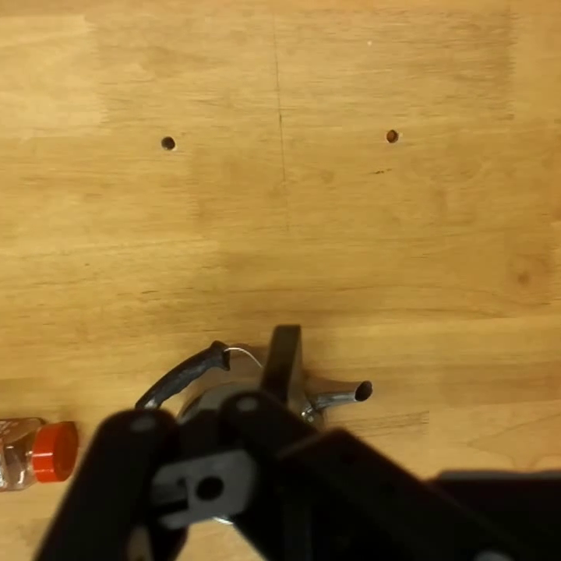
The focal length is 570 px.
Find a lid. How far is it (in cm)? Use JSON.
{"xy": [54, 446], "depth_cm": 42.4}
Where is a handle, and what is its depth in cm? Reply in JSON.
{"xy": [207, 359], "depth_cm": 43.8}
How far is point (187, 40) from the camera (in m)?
0.387
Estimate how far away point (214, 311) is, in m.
0.441
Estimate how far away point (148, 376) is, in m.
0.451
